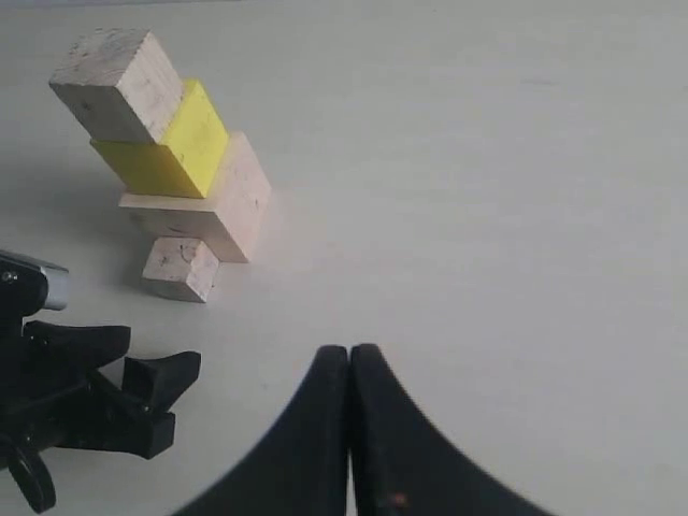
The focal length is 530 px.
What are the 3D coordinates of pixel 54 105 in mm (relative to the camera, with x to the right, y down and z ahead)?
(-334, -152, 621)

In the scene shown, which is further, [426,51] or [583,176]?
[426,51]

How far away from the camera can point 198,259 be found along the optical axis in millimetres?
424

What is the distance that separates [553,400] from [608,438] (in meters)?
0.04

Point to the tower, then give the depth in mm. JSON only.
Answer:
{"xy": [173, 161], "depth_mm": 354}

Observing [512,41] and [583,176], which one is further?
[512,41]

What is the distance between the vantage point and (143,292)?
1.501 feet

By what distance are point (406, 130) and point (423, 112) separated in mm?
26

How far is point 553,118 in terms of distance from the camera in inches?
18.35

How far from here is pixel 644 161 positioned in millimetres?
425

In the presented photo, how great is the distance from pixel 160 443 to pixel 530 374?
238 mm

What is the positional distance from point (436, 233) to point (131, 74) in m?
0.25

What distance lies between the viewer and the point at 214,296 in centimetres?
44.1

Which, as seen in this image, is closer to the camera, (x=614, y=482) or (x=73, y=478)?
(x=614, y=482)

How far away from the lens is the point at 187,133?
359 mm

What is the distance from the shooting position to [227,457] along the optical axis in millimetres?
370

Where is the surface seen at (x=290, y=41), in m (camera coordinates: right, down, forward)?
(-0.058, -0.219, 0.597)

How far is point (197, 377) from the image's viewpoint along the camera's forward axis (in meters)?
0.37
